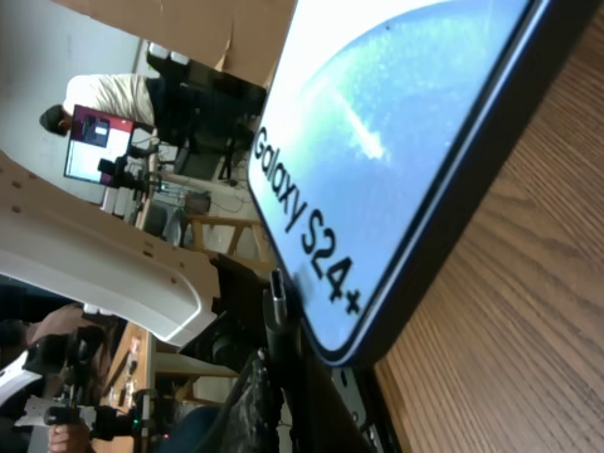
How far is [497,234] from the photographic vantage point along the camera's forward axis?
288 mm

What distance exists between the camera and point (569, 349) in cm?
23.3

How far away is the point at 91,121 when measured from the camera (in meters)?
2.403

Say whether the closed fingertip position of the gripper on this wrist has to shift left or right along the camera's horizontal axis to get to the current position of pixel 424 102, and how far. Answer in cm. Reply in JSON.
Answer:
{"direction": "right", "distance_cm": 1.9}

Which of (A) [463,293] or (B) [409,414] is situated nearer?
(A) [463,293]

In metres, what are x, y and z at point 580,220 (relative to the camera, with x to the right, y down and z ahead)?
(0.164, -0.003, 0.241)

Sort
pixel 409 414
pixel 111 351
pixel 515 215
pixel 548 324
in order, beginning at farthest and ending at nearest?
1. pixel 111 351
2. pixel 409 414
3. pixel 515 215
4. pixel 548 324

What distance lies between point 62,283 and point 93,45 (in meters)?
3.410

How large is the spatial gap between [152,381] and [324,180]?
138.4cm

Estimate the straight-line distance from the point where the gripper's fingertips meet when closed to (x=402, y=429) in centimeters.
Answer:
28.1

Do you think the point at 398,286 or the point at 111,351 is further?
the point at 111,351

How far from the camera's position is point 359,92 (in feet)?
0.242

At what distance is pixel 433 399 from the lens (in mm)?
310

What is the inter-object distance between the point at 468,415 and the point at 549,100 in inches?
8.68

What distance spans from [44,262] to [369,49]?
260mm

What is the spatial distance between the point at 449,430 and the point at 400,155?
11.55 inches

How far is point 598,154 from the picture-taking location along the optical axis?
238 mm

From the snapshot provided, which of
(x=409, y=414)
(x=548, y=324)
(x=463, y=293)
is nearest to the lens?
(x=548, y=324)

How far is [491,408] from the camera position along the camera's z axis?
26.8 cm

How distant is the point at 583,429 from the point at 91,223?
31.9 centimetres

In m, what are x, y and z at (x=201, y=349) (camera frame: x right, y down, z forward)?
(-0.082, 0.101, 0.335)

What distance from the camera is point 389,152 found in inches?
2.50

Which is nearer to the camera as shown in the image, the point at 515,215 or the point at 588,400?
the point at 588,400

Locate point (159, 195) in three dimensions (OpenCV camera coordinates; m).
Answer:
(-0.826, -0.179, 2.346)

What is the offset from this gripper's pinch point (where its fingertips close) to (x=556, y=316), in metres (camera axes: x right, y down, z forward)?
(0.153, 0.019, 0.148)

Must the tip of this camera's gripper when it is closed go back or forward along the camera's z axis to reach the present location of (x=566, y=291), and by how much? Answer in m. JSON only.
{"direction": "forward", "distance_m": 0.145}

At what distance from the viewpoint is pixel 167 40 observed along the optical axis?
2.303 ft
